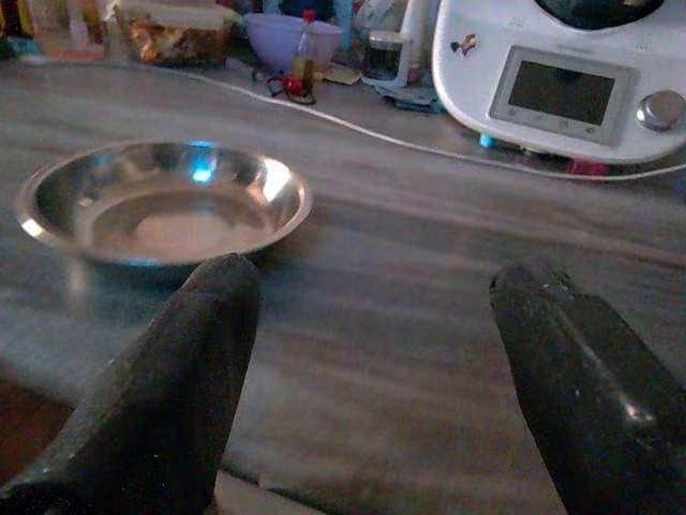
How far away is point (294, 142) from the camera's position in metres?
0.390

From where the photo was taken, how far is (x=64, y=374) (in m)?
0.157

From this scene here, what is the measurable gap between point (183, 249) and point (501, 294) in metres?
0.179

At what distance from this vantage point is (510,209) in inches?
13.20

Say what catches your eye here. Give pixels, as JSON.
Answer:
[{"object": "purple bowl", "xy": [283, 31]}]

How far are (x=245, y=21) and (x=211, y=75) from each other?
0.099 metres

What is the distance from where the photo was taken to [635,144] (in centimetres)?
40.7

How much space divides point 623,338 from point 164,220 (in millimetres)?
236

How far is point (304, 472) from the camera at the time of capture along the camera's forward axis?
0.139 meters

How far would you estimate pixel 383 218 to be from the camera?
0.951ft

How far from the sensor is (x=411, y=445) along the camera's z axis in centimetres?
15.0

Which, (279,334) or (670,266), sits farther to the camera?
(670,266)

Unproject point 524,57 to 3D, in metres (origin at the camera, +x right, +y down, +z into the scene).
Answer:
(0.183, -0.197, 0.441)

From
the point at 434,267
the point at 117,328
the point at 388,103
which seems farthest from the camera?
the point at 388,103

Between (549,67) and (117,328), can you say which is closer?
(117,328)

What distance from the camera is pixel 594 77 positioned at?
42.4cm

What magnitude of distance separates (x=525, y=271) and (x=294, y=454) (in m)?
0.098

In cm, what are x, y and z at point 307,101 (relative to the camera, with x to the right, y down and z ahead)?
(-4.2, -17.2, 49.7)
